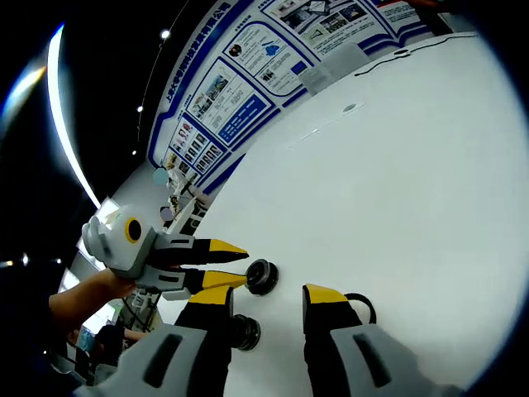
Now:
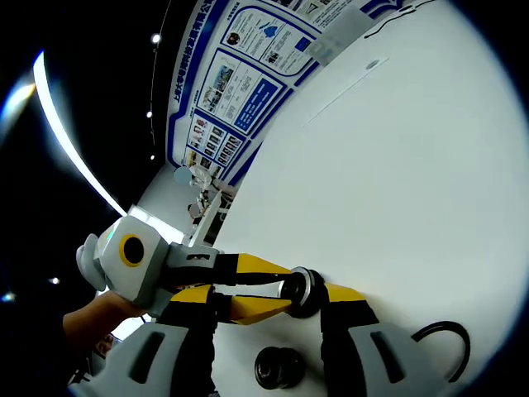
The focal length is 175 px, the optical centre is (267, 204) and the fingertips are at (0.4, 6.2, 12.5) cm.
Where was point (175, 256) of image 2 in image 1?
[161, 240]
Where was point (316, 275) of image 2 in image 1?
[273, 266]
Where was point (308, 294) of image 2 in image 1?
[266, 278]
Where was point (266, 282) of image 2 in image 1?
[230, 260]
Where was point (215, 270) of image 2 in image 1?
[193, 250]
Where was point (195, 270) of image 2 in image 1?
[178, 251]
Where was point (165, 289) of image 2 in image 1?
[153, 266]
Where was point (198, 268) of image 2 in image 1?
[180, 249]
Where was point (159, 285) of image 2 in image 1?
[147, 262]
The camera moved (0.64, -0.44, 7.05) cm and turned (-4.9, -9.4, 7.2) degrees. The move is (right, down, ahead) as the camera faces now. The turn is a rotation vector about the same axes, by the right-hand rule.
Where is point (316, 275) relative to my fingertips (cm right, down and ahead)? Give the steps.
Match in image 1: (273, 266)
Lens distortion: small
With the camera's turn undone = (273, 266) rotated by (4.9, 9.4, -7.2) degrees = (308, 248)
Shift in y = 248 - 275 = -27 px
Pixels from centre = 248 - 204 = 44 px
Depth = (focal length * move down - pixels from centre * move ahead) / shift = (175 * (-0.44) - 44 * 7.05) / (-27) = (-77 - 310.2) / (-27) = -387.2 / (-27) = 14.3 cm
Right of the camera ~ 4.4 cm
Down from the camera ~ 6.3 cm
From the fingertips = (right, down, depth) - fingertips = (4.4, 6.3, 14.3) - (0.4, 6.2, 12.5) = (4.0, 0.1, 1.8) cm
Between the fingers? no
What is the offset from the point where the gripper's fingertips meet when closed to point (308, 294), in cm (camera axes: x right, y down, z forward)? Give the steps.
Match in image 1: (266, 278)
Lens distortion: too large to triangulate
Estimated depth ~ 11.7 cm
Right of the camera ~ 3.0 cm
Down from the camera ~ 6.7 cm
From the fingertips = (right, down, depth) - fingertips = (3.0, 6.7, 11.7) - (0.4, 6.2, 12.5) = (2.6, 0.5, -0.8) cm
Between the fingers? maybe
